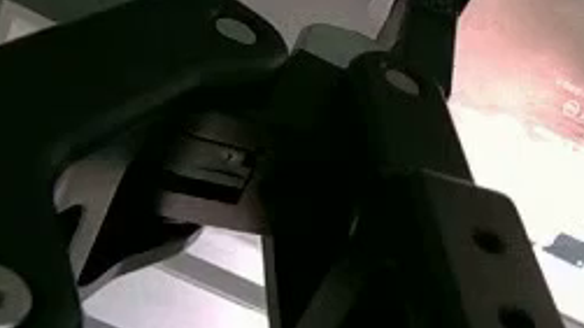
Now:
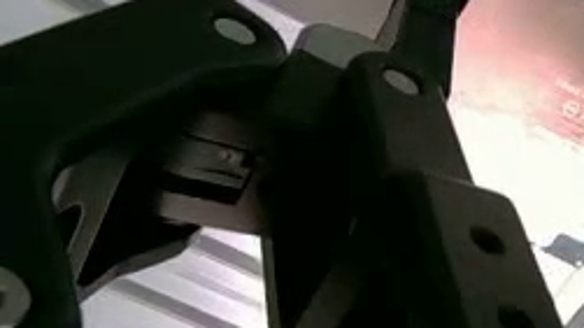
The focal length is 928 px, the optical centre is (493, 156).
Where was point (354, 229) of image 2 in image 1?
on the gripper
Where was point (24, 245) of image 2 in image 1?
on the gripper
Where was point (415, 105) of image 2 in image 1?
on the gripper
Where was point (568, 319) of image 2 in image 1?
out of view
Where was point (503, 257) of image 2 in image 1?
on the gripper
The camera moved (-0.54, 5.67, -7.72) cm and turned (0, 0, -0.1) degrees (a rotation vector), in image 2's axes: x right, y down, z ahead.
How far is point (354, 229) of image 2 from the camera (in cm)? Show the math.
Same point in image 1: it moves with the camera, so can't triangulate
Estimated depth ≈ 9.5 cm
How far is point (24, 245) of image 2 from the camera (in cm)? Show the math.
Same point in image 1: it moves with the camera, so can't triangulate
Estimated depth ≈ 6.9 cm
